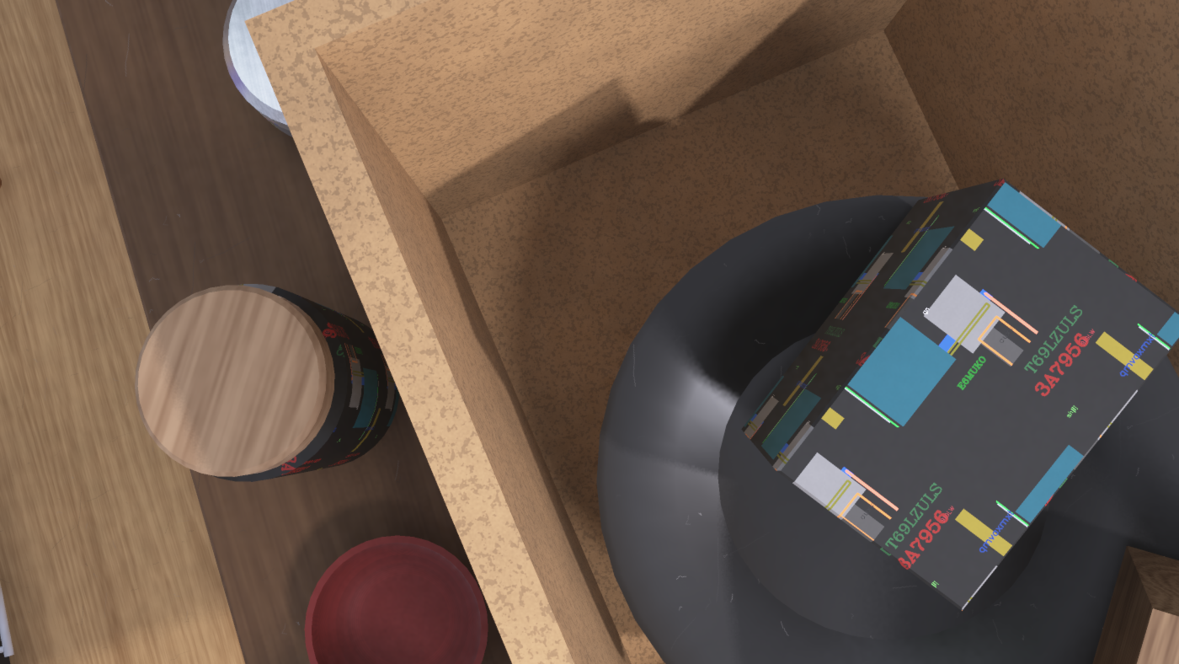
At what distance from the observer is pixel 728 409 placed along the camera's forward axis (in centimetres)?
37.3

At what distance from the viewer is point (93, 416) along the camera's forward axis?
1359 millimetres

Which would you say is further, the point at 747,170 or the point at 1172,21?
the point at 747,170

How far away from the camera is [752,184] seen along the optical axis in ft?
1.54

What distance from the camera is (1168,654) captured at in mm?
261

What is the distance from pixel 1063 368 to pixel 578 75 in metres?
0.19

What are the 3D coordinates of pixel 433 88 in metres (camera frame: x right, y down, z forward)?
(-0.049, -0.077, 0.309)

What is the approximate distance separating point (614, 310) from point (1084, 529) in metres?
0.22

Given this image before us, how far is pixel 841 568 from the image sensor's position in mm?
365

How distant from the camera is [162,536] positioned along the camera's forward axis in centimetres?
134.5

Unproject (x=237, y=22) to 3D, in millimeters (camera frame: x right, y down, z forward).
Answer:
(-159, -140, 443)

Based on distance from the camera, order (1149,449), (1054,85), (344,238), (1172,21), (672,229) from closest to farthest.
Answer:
(344,238) → (1172,21) → (1149,449) → (1054,85) → (672,229)

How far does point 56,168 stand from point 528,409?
1.21m

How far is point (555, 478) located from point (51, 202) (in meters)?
1.22

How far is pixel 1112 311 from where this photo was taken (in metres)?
0.26

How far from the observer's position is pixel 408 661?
1.471 feet

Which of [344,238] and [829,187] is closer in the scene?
[344,238]

